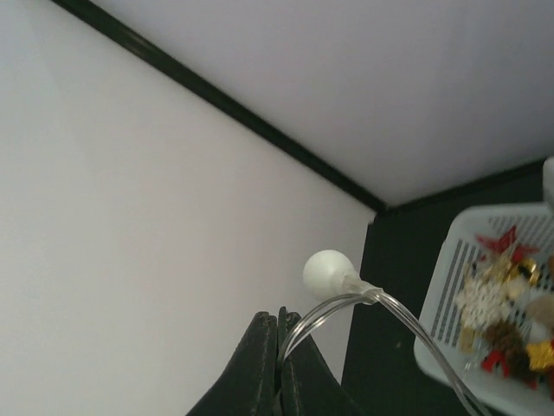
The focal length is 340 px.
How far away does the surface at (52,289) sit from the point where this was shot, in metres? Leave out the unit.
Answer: 0.492
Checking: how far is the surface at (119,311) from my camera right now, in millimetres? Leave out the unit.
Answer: 535
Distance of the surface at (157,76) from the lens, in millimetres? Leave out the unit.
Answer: 679
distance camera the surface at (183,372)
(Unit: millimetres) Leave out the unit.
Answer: 567
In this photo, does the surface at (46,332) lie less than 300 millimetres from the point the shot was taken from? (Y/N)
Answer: N
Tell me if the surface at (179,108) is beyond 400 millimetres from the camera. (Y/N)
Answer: Y
